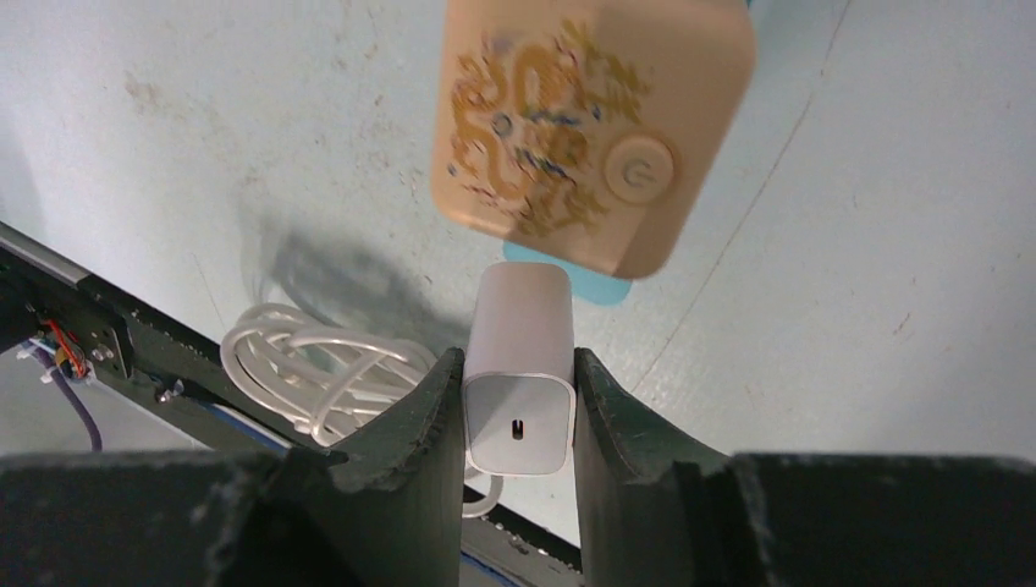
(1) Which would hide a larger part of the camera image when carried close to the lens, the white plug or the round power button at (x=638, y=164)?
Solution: the white plug
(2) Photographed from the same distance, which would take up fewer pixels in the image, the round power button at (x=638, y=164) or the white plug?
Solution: the round power button
